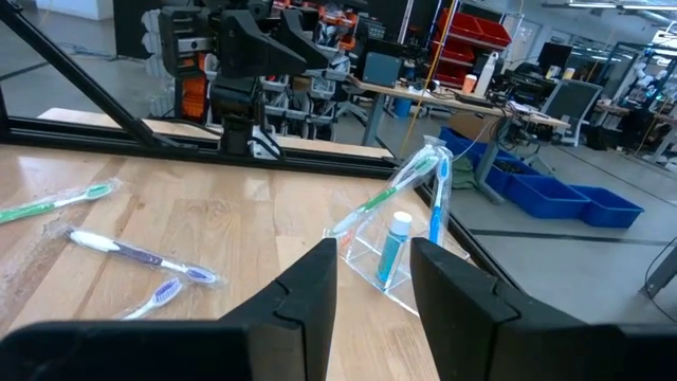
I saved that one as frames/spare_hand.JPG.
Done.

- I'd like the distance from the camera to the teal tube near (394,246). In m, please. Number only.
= 0.40
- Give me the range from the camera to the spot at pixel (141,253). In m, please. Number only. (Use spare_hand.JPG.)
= 0.38
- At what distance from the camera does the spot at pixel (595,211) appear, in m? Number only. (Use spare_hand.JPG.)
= 2.95
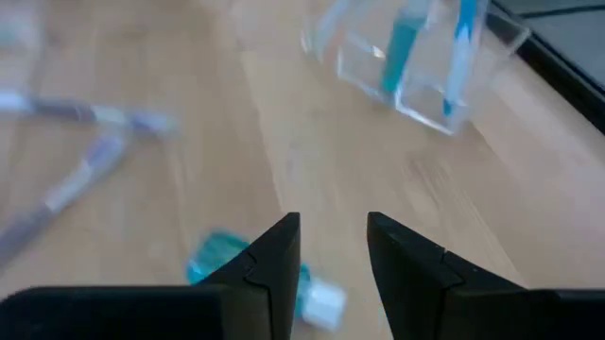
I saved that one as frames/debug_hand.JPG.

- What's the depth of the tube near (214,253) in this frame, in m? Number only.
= 0.18
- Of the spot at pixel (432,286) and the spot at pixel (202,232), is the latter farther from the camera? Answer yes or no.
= Yes.
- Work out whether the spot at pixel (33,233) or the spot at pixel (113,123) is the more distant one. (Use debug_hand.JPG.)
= spot at pixel (113,123)
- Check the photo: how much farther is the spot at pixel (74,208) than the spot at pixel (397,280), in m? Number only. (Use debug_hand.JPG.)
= 0.13
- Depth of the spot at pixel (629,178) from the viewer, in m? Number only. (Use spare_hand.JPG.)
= 4.60
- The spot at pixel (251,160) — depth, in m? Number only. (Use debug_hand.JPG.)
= 0.24
